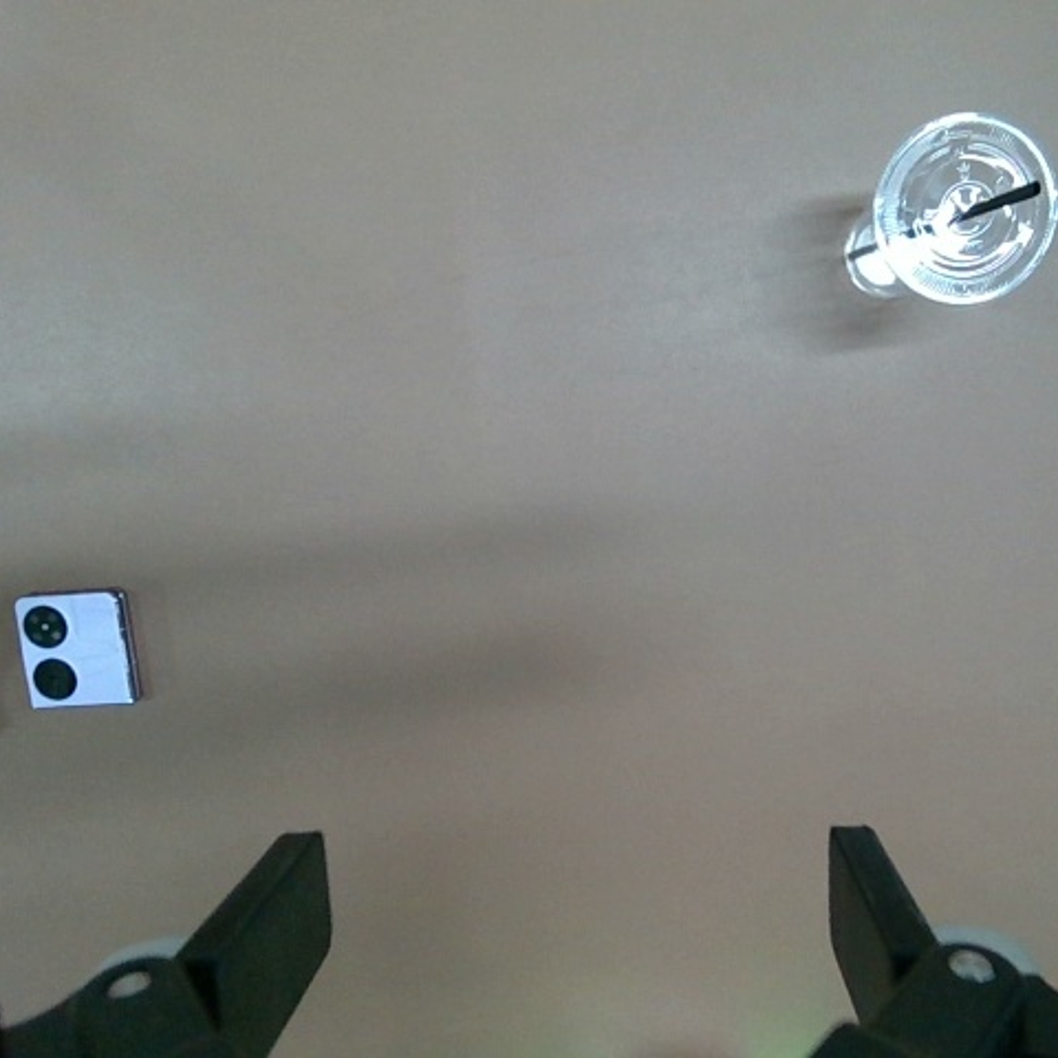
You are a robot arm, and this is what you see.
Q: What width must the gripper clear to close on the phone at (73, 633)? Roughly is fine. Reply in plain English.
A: To grasp the phone at (73, 633), the gripper must open about 8 cm.
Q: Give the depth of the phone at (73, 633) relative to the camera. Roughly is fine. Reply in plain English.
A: Relative to the camera, the phone at (73, 633) sits at a depth of 61 cm.
